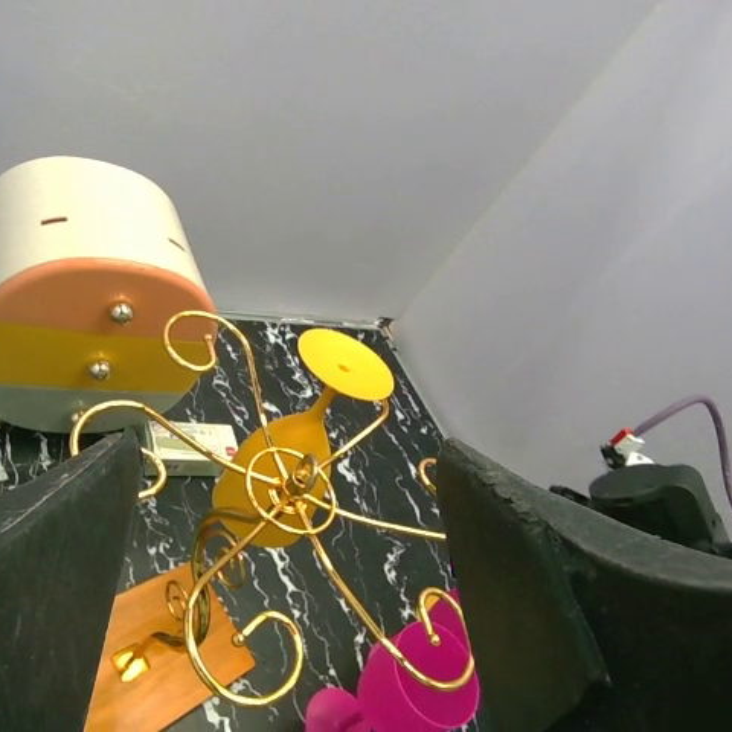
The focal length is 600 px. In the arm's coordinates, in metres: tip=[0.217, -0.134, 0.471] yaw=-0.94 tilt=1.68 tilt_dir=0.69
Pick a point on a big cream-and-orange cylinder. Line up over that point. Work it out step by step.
Big cream-and-orange cylinder: at (81, 263)
Spot straight below the gripper: below the picture
Gap right in the picture ≈ -0.084 m
Gap up in the picture ≈ 0.319 m
Picture right, in the arm's axes = (cos(yaw), sin(yaw)) = (cos(-0.94), sin(-0.94)) = (0.590, -0.808)
Picture up, in the arm's axes = (-sin(yaw), cos(yaw)) = (0.808, 0.590)
Move = gap right × picture right + gap up × picture up = -0.084 × (0.590, -0.808) + 0.319 × (0.808, 0.590) = (0.208, 0.256) m
New position = tip + move = (0.217, -0.134) + (0.208, 0.256) = (0.425, 0.122) m
Length of the move = √(0.208² + 0.256²) = 0.330 m
Lined up before moving (within 0.02 m)? 0.330 ≥ 0.02, so no
